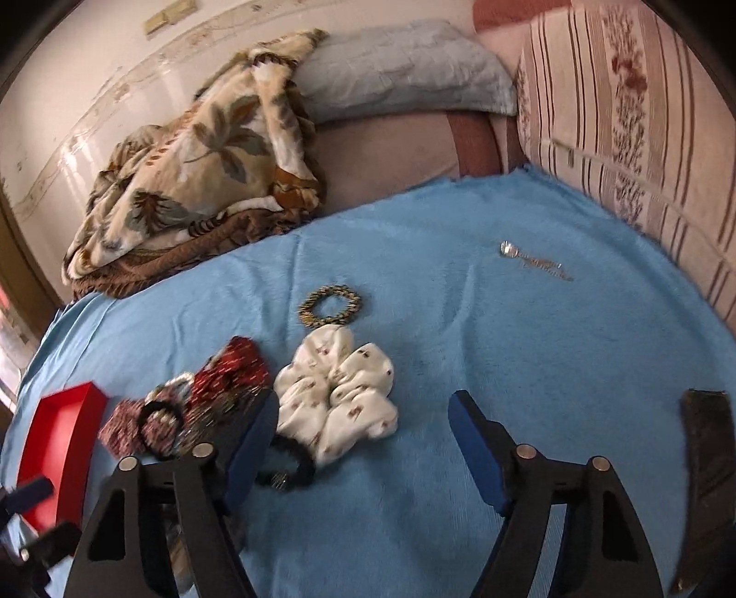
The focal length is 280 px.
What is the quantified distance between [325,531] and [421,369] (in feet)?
0.424

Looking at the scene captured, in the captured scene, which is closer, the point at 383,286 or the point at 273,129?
the point at 383,286

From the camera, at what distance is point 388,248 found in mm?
325

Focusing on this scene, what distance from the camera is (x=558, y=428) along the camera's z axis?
138 millimetres

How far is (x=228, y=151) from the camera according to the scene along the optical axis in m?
0.352

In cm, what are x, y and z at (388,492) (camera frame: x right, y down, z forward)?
(1.5, 10.2, 14.3)

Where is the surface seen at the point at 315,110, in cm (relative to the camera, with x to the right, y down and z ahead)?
(-7.3, -32.2, 34.7)

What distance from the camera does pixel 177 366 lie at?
26.5cm

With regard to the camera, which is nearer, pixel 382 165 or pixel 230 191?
pixel 230 191

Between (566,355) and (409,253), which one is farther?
(409,253)

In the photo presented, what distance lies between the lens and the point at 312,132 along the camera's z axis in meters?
0.351

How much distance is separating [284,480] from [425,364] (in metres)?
0.129

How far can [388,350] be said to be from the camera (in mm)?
221

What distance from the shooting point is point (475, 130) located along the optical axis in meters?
0.410

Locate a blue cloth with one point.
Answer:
(460, 322)

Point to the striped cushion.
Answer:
(644, 115)

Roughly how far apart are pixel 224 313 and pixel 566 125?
0.546m

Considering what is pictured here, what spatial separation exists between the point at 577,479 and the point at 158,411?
28.8 cm

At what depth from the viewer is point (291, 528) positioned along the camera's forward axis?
13.6cm
